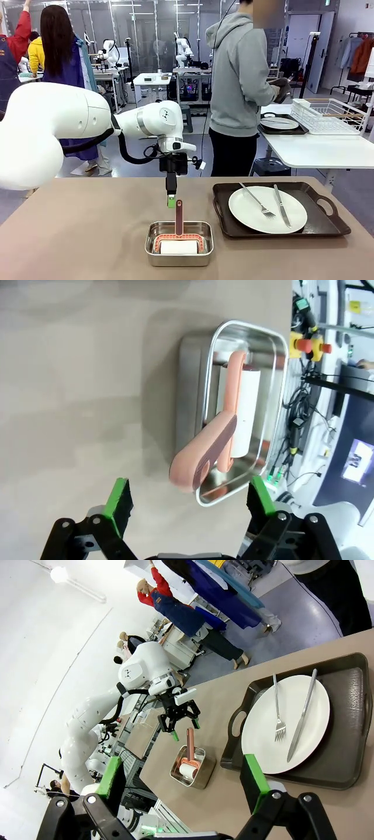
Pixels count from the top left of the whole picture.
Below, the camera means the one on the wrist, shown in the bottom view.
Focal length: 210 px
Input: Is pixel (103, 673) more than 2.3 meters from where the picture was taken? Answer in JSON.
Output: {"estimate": true}
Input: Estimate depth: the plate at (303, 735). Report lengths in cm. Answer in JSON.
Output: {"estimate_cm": 39.7}
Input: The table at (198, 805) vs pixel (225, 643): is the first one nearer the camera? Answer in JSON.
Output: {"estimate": true}
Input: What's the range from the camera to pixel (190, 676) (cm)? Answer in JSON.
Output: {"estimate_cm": 431.2}
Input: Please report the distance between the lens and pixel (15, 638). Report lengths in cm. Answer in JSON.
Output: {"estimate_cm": 362.1}
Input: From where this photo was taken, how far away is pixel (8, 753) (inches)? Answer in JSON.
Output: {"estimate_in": 134.4}
